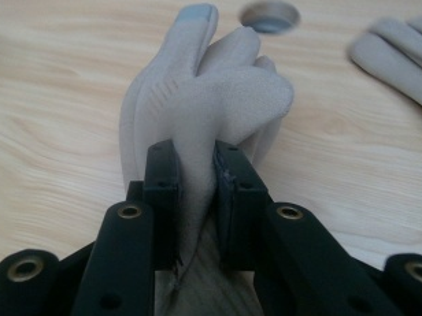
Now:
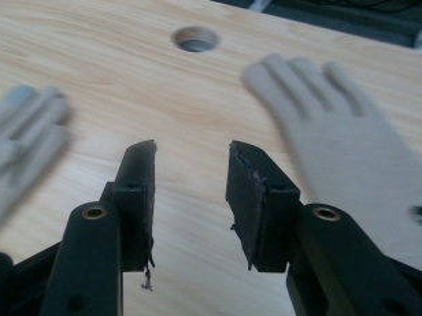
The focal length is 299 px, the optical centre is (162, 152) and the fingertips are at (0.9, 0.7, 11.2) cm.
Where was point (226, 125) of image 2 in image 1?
[351, 125]
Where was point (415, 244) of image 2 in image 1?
out of view
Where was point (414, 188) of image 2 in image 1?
out of view
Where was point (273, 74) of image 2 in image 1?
[395, 46]
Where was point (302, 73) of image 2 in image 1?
out of view
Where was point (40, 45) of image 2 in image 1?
[87, 57]
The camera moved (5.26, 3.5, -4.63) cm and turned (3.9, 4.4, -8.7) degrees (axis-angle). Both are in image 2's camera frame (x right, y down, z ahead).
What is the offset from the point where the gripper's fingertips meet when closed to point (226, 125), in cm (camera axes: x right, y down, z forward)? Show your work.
Match in image 1: (351, 125)
Lens distortion: small
Without the rotation = (351, 125) rotated by (-3.9, -4.4, 8.7) degrees = (321, 172)
Shift in x = 321 - 226 = 95 px
Pixels from centre = 321 - 162 = 159 px
Depth = (focal length * move right - pixels from centre * move ahead) / shift = (299 * 5.26 - 159 * (-4.63)) / 95 = (1572.74 - (-736.17)) / 95 = 2308.91 / 95 = 24.3 cm
Right of the camera = (x - centre x) * depth / focal length = (226 - 162) * 24.3 / 299 = 5.2 cm
Down from the camera = (y - centre y) * depth / focal length = (125 - 152) * 24.3 / 299 = -2.2 cm
Offset = (right, down, depth) - fingertips = (5.2, -2.2, 24.3) - (0.9, 0.7, 11.2) = (4.3, -2.9, 13.1) cm
Would closing now pinch that exact spot? no
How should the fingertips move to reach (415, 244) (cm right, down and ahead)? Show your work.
Match in image 1: out of view, so can't triangulate
Depth ~ 16.9 cm
Right of the camera ~ 14.5 cm
Down from the camera ~ 5.2 cm
Offset = (right, down, depth) - fingertips = (14.5, 5.2, 16.9) - (0.9, 0.7, 11.2) = (13.6, 4.5, 5.7) cm
Would closing now pinch that exact spot? no
